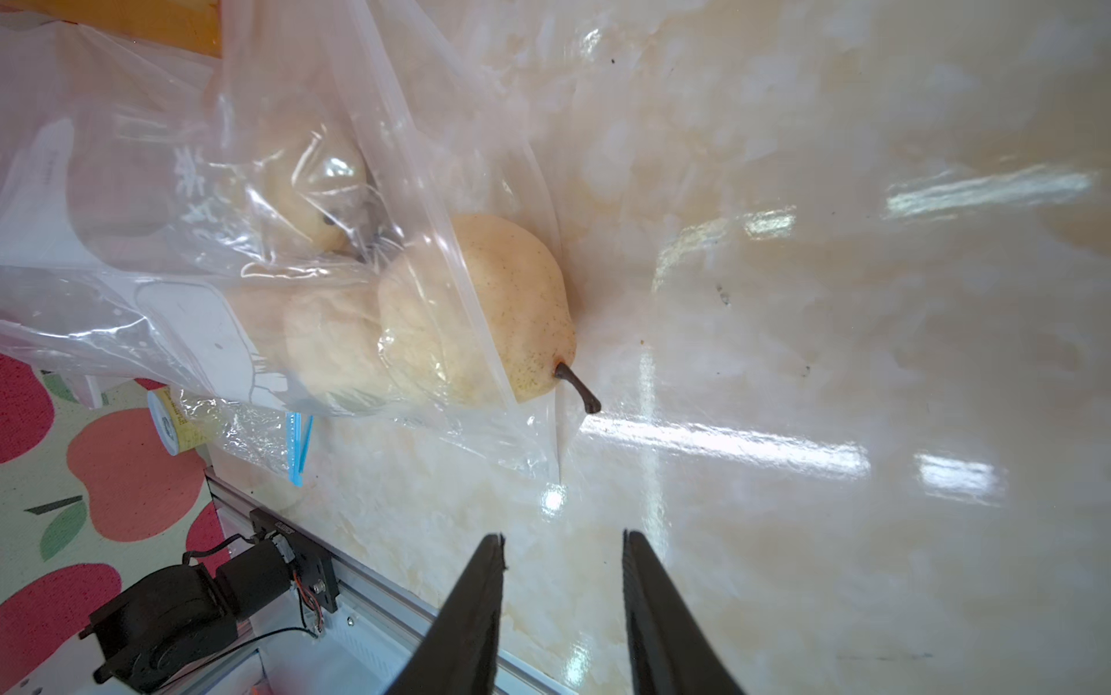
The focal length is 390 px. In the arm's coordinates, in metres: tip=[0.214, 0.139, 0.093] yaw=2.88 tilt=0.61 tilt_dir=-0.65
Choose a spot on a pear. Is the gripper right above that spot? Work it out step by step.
Pear: pixel (511, 302)
Where the gripper would land: (670, 421)
Error right in the image ≈ -0.039 m
Error up in the image ≈ 0.052 m
Image right, in the arm's axes = (cos(yaw), sin(yaw)) = (cos(2.88), sin(2.88)) = (-0.966, 0.259)
Image up, in the arm's axes = (-sin(yaw), cos(yaw)) = (-0.259, -0.966)
Move = error right · image right + error up · image up = -0.039 · (-0.966, 0.259) + 0.052 · (-0.259, -0.966) = (0.024, -0.060) m
Goal = tip + move = (0.214, 0.139) + (0.024, -0.060) = (0.238, 0.079) m
Length of the move = √(0.024² + (-0.060)²) = 0.065 m
Lined up (within 0.02 m)? 0.065 ≥ 0.02, so no
